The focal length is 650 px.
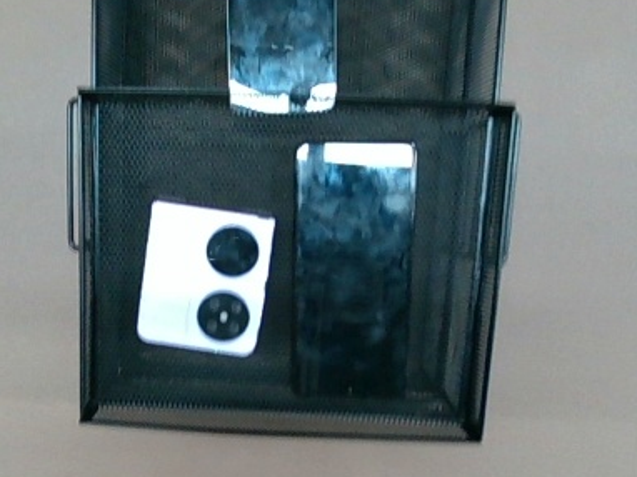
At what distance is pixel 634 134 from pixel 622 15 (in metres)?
0.090

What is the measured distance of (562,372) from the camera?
0.554 m

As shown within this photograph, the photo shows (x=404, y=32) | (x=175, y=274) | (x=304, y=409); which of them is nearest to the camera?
(x=175, y=274)

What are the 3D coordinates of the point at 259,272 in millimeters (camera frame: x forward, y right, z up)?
(386, -36, -21)

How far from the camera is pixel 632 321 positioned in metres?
0.556

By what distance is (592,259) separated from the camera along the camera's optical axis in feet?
1.807

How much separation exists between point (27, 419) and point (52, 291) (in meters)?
0.115

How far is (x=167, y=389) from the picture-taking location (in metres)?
0.438

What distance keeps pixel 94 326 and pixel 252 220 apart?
0.122 m

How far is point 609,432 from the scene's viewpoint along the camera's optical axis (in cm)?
56.0

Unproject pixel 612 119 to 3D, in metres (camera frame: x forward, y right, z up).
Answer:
(0.545, 0.229, 0.092)

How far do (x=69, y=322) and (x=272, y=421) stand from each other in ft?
0.729

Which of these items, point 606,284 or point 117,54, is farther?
point 606,284

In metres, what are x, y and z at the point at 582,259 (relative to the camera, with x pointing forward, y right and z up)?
(0.550, 0.212, -0.019)

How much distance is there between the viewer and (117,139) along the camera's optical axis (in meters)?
0.397

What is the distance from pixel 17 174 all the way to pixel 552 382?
47.5 centimetres

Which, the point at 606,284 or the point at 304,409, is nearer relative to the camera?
the point at 304,409

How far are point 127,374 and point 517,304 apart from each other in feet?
1.047

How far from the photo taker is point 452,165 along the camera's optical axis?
52.7 centimetres

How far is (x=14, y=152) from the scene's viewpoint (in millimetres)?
507

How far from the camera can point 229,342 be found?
38.5 centimetres

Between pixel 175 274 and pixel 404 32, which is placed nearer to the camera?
pixel 175 274

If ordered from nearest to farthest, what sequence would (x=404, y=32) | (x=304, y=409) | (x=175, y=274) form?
(x=175, y=274)
(x=304, y=409)
(x=404, y=32)
